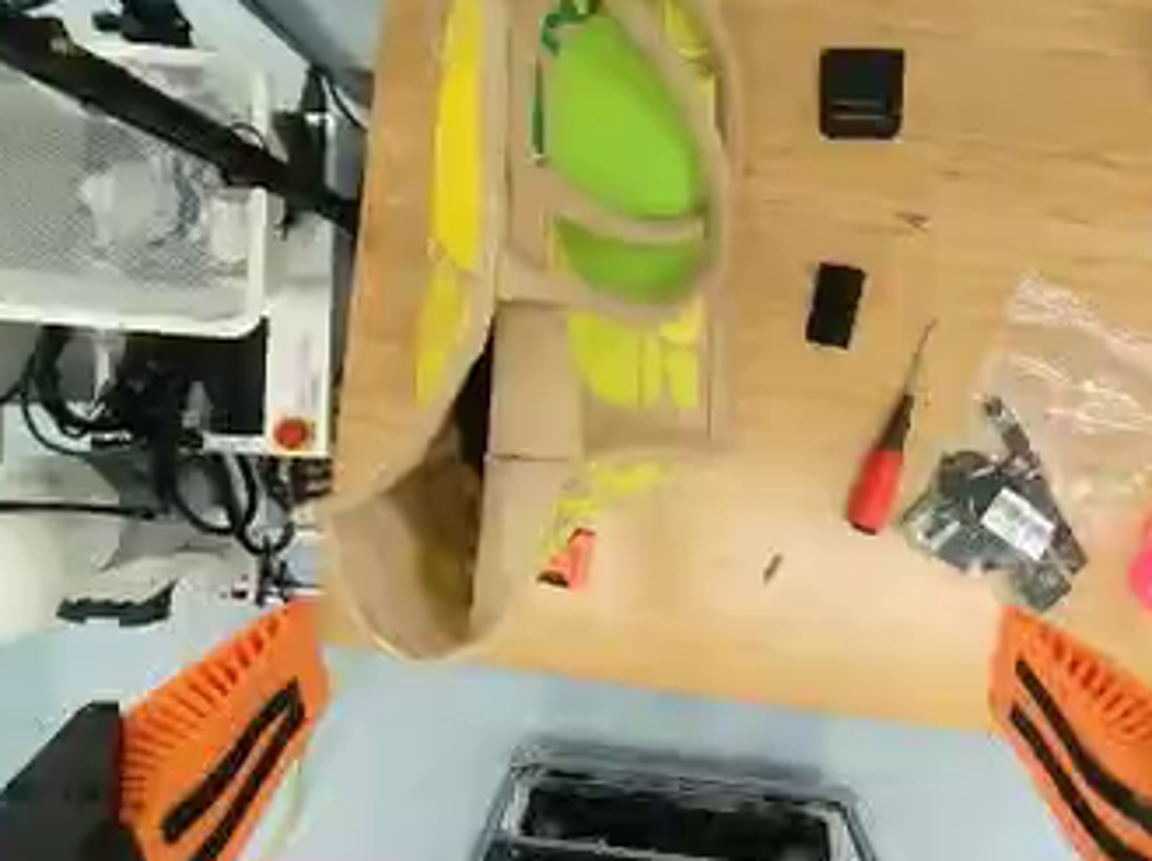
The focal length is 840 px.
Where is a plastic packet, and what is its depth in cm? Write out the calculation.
Location: (1080, 400)
Opposite edges: (981, 573), (1114, 326)
Size in the image = sqrt((1114 - 981)^2 + (573 - 326)^2) = 281 px
Actual size ≈ 21.3 cm
Depth = focal length * actual size / size in the image = 840 * 21.3 / 281 = 63.7 cm
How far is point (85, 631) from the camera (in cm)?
138.3
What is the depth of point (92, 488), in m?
0.72
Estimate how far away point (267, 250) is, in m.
0.63
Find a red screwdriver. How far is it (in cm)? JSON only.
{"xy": [884, 463], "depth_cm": 62.5}
